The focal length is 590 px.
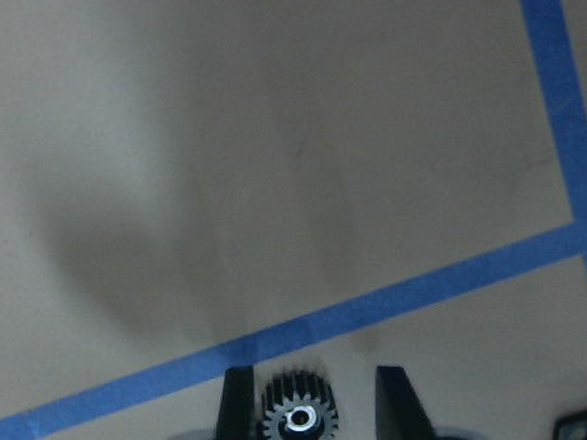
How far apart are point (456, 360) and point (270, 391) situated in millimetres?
55

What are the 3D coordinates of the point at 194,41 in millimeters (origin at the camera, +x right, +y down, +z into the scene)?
(-25, -45, 143)

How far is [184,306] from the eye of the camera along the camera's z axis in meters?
0.164

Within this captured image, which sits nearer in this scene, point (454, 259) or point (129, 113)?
point (129, 113)

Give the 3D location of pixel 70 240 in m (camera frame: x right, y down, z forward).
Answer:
(-0.060, 0.006, 0.155)

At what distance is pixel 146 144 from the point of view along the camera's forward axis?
0.150 meters

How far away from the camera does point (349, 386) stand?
0.578 feet

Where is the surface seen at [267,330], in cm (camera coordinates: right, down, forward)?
(-0.7, 3.1, 16.9)

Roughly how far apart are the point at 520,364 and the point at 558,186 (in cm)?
5.5

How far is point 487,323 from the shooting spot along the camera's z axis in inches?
6.86

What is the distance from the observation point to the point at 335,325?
6.69 inches

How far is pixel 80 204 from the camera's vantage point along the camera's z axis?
15.3cm

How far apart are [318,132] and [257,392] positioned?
0.256 ft

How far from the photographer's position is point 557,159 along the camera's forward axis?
161mm

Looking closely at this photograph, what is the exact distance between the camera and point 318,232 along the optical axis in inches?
6.35

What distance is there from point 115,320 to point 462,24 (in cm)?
12.2

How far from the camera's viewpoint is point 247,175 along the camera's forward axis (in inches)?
6.09

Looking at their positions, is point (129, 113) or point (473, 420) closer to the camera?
point (129, 113)

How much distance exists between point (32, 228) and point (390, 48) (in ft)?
0.343

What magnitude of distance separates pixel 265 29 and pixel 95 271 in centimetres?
7.9

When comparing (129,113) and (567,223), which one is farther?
(567,223)
